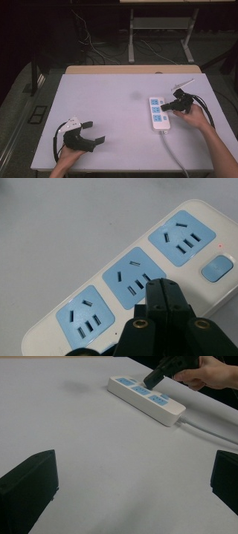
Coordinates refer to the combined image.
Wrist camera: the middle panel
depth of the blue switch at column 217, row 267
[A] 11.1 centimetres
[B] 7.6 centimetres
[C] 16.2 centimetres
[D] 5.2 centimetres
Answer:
A
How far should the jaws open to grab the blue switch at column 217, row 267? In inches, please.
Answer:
0.4 inches
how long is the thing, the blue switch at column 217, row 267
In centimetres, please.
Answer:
1.8 centimetres
